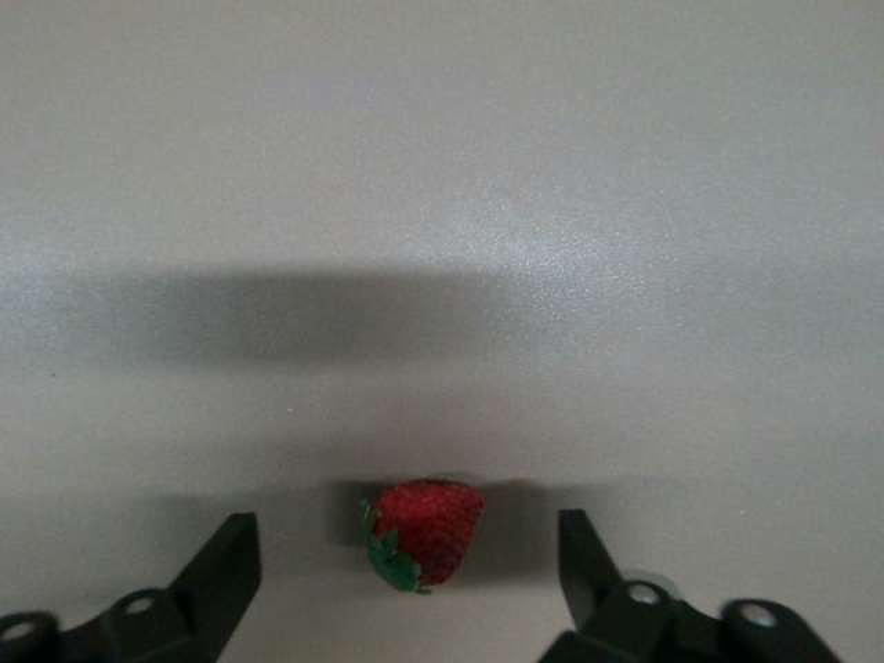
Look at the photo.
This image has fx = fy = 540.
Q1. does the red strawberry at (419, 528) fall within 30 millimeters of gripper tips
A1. yes

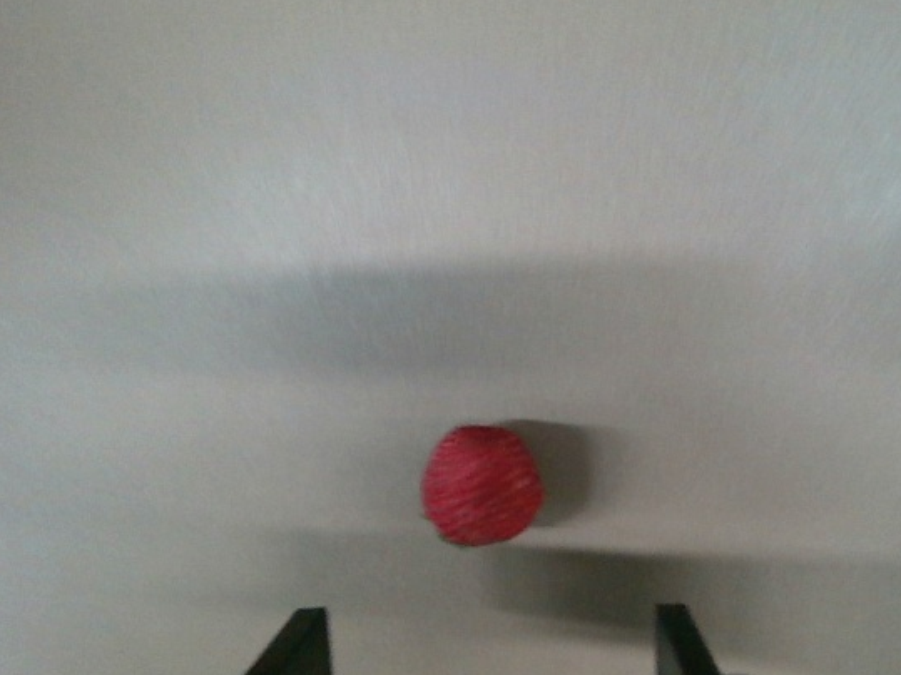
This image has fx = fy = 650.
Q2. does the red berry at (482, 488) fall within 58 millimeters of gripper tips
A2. yes

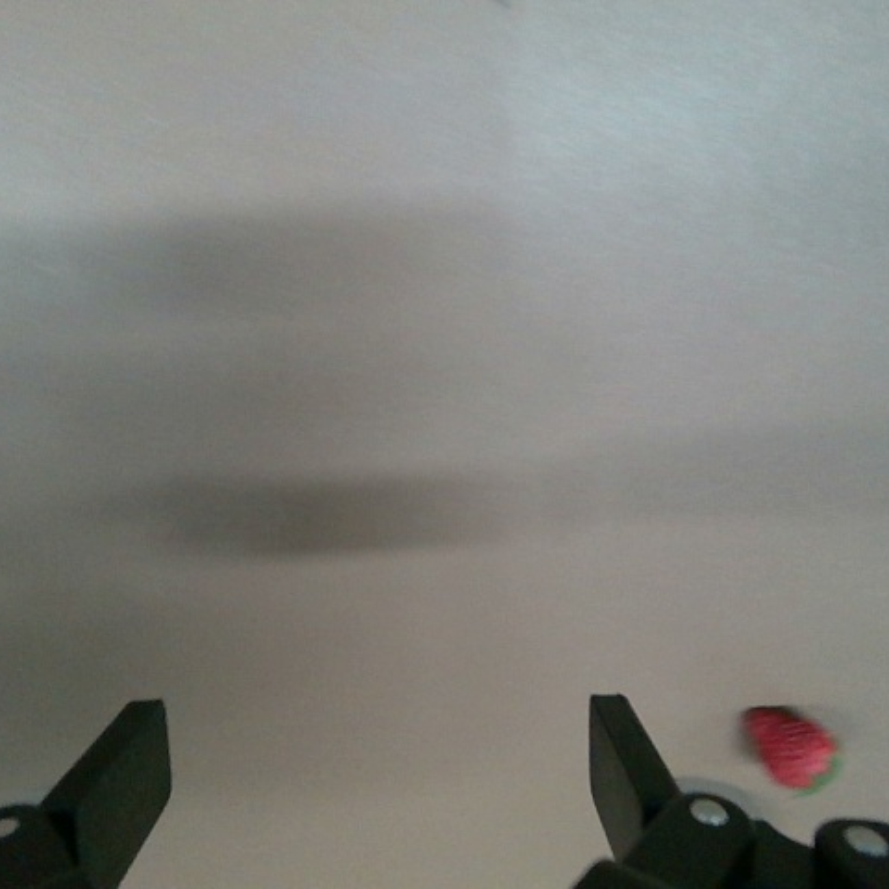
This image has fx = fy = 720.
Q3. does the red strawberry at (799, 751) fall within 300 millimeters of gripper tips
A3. yes

